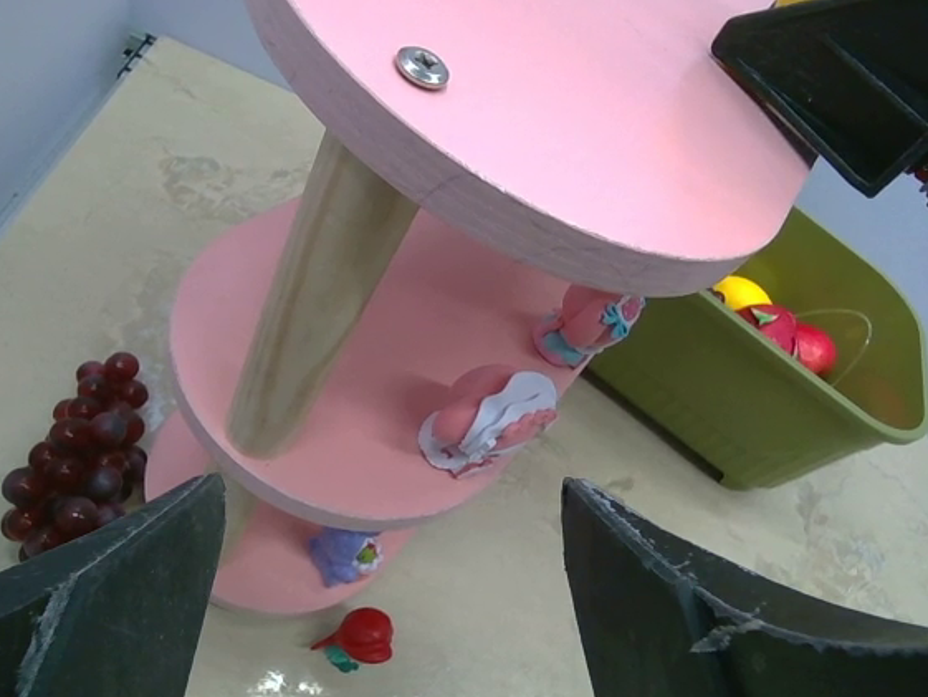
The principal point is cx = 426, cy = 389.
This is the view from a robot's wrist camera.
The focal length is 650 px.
Please provide the camera-relative position of the pink toy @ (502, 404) as an (x, y, z) triple in millimeters, using the convention x right, y down, z forward.
(30, 6, 252)
